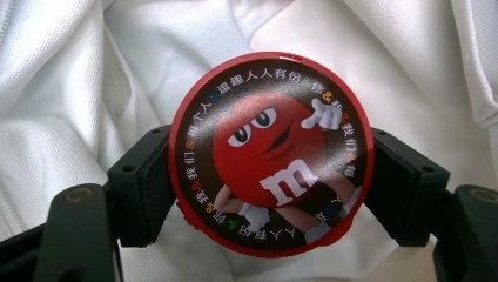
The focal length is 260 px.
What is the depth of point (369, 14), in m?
0.13
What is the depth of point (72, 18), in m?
0.11
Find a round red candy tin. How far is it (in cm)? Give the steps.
Location: (270, 145)
Edge pixels: (168, 154), (372, 154)
Size in the image = 372 - 168 = 204 px
Real size ~ 5.6 cm
Distance = focal length * real size / size in the image = 260 * 5.6 / 204 = 7.1 cm
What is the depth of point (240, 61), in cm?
7.0
